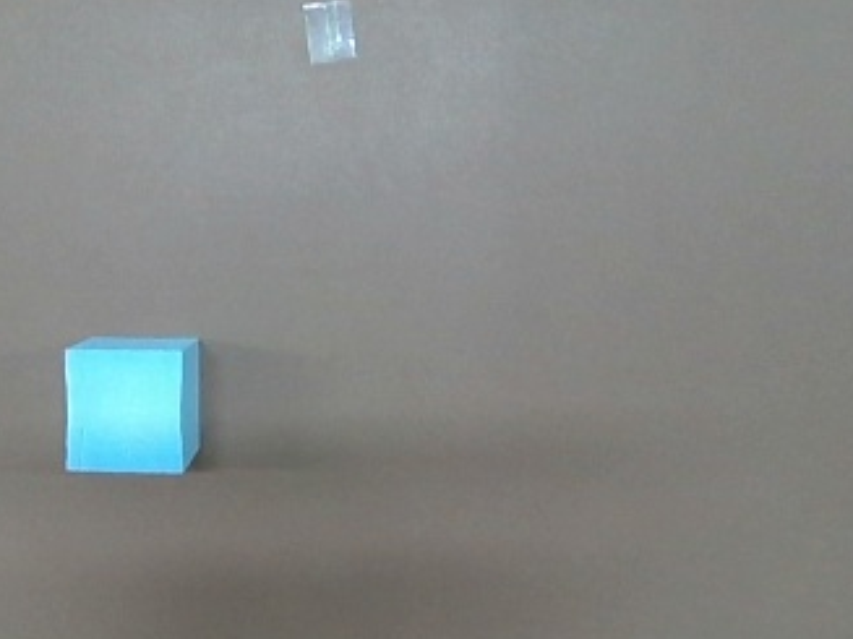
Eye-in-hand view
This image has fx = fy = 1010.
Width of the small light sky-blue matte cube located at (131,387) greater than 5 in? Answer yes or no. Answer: no
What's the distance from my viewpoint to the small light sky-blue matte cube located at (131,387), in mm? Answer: Approximately 495 mm.
